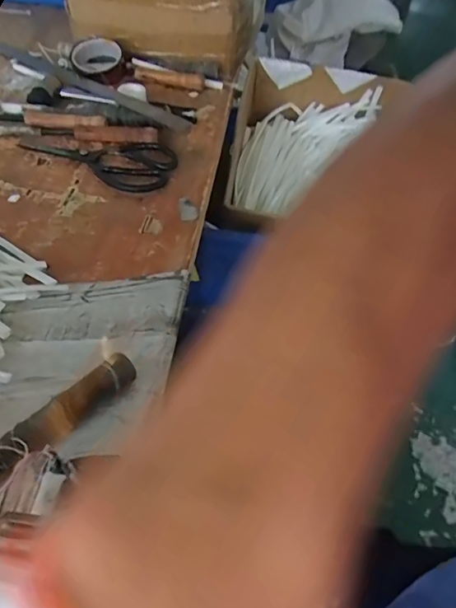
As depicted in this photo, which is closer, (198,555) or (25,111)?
(198,555)

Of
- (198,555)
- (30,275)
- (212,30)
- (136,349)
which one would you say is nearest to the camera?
(198,555)

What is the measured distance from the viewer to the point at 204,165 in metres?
0.68

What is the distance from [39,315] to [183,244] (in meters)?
0.19

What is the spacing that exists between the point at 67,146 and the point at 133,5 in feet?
1.26

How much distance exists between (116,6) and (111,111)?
1.022 ft

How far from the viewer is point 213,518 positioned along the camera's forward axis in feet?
0.30

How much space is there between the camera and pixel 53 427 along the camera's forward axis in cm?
38.5

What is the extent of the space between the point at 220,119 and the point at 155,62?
222 mm

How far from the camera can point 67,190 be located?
24.57 inches

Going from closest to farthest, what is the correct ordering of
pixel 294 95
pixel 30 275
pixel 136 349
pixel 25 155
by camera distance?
pixel 136 349, pixel 30 275, pixel 25 155, pixel 294 95

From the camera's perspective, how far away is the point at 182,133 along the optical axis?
0.75 metres

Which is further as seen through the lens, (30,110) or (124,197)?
(30,110)

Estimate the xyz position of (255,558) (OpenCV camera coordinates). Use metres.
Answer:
(0.005, 0.049, 0.089)

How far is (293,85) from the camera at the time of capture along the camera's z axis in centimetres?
97.5

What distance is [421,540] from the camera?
109.0cm

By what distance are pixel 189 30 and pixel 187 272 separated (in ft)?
2.03

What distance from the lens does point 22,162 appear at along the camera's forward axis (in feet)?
2.20

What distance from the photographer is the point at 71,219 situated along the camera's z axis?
584mm

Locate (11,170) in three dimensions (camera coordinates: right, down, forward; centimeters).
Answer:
(-30.7, -18.9, 65.7)

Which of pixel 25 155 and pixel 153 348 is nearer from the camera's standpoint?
pixel 153 348

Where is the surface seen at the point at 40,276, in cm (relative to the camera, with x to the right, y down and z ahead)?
(-20.0, -2.9, 49.3)

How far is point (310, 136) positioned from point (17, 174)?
1.968 feet
